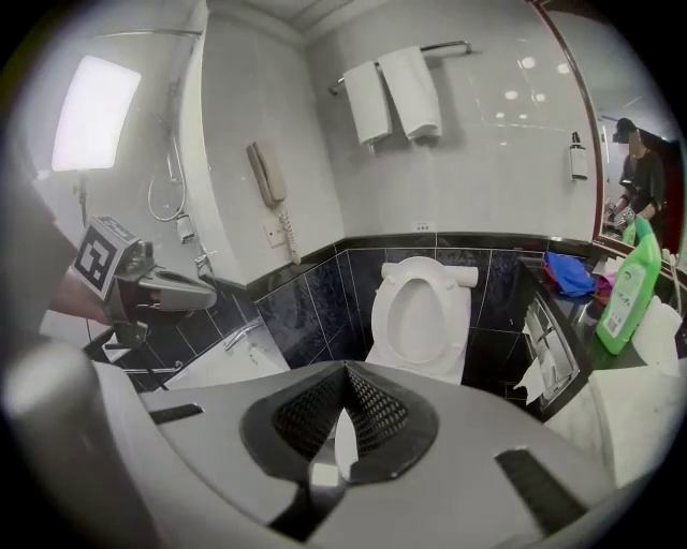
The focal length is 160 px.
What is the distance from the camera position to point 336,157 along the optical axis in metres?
0.683

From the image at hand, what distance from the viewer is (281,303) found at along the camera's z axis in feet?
1.883

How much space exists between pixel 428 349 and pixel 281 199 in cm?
73.7

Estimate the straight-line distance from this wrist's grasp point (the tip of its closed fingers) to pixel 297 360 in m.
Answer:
0.659

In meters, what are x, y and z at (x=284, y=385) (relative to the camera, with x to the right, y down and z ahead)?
(-0.030, 0.055, 0.070)

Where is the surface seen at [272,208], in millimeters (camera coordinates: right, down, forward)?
(-248, -234, 503)

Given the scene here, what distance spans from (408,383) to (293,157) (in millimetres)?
749

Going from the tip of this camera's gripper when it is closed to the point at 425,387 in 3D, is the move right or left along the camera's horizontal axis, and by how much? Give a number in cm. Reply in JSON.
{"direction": "right", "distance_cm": 4.7}

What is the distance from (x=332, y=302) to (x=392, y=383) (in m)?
0.757

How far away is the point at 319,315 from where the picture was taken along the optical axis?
0.749 metres

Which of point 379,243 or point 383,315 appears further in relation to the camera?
point 379,243

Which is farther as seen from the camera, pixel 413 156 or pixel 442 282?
pixel 413 156

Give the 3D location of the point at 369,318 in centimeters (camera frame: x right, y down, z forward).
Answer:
(16.5, 27.9, 104.4)

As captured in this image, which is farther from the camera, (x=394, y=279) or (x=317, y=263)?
(x=317, y=263)

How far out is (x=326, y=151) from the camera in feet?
2.249

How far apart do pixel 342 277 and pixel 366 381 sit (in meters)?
0.807

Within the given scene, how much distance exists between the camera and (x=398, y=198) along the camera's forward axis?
0.634m

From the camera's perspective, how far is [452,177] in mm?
484

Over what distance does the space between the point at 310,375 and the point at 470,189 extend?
2.380ft

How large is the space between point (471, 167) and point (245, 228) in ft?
2.630

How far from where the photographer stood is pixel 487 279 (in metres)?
0.557

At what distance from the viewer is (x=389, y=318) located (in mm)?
587

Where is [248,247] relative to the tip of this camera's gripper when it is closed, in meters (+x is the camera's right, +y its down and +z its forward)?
(-0.291, -0.145, 0.348)

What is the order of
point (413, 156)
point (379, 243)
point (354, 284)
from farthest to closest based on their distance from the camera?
point (354, 284), point (379, 243), point (413, 156)

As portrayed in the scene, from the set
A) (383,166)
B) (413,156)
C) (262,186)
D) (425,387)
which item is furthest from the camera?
(383,166)

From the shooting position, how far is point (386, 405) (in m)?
0.065

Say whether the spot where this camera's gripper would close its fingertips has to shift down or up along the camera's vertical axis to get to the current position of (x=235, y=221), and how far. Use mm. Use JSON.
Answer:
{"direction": "up", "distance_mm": 217}
